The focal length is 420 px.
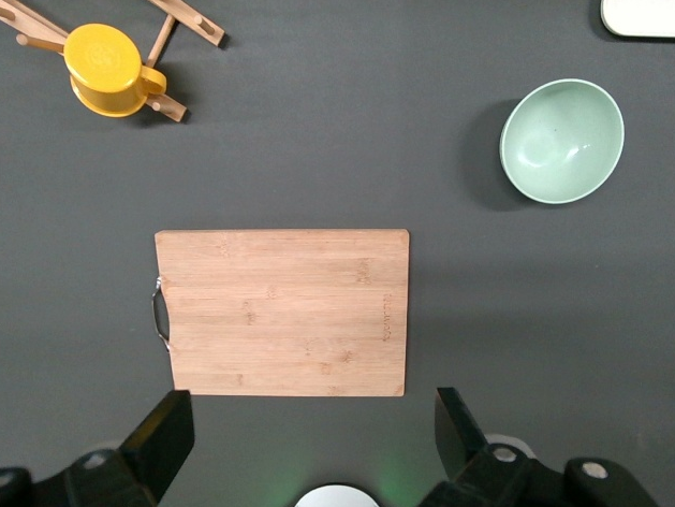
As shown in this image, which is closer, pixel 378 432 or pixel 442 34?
pixel 442 34

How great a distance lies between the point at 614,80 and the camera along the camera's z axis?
1.608 ft

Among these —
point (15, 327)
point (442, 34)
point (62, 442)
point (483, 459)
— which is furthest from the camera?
point (62, 442)

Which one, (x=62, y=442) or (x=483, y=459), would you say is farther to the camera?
(x=62, y=442)

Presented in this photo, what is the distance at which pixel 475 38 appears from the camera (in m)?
0.49

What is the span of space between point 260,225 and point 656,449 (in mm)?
659

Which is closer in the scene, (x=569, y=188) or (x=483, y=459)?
(x=483, y=459)

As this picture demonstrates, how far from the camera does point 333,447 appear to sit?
24.45 inches

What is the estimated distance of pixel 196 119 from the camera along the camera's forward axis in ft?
1.71

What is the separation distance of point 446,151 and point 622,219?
24.5 cm

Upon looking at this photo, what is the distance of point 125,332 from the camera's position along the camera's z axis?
1.936 feet

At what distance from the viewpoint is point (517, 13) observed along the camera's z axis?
47.9cm

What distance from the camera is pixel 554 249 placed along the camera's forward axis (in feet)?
1.77

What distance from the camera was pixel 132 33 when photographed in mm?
498

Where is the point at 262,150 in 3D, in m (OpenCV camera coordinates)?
(-0.095, -0.129, 0.526)

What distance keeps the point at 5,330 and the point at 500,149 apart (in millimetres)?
712

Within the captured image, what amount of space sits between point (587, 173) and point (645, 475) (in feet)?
1.56

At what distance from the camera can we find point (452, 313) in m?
0.56

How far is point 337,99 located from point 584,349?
0.47 metres

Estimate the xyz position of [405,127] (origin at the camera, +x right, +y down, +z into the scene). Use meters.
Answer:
(0.083, -0.155, 0.513)

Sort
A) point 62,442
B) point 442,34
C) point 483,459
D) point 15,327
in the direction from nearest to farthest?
point 483,459 → point 442,34 → point 15,327 → point 62,442

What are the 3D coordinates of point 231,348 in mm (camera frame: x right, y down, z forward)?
(-148, 132, 578)

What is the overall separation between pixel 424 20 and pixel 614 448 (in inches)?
25.59
